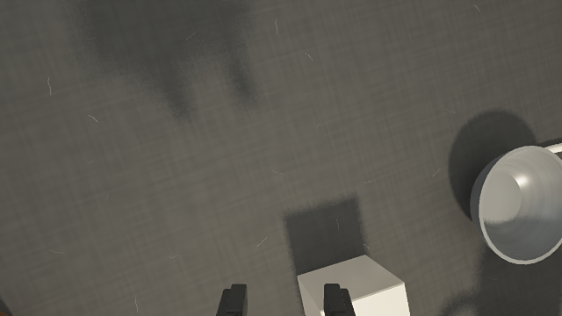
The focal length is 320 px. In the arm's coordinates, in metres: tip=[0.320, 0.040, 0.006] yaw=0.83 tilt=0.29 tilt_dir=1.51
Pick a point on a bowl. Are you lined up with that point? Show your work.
Bowl: at (520, 204)
Spot straight below the gripper: (254, 235)
Error right in the image ≈ 0.229 m
Error up in the image ≈ 0.010 m
Image right, in the arm's axes = (cos(yaw), sin(yaw)) = (cos(0.83), sin(0.83)) = (0.675, 0.738)
Image up, in the arm's axes = (-sin(yaw), cos(yaw)) = (-0.738, 0.675)
Move = error right · image right + error up · image up = 0.229 · (0.675, 0.738) + 0.010 · (-0.738, 0.675) = (0.147, 0.176) m
Goal = tip + move = (0.320, 0.040) + (0.147, 0.176) = (0.467, 0.216) m
Length of the move = √(0.147² + 0.176²) = 0.229 m
Lined up (within 0.02 m)? 0.229 ≥ 0.02, so no
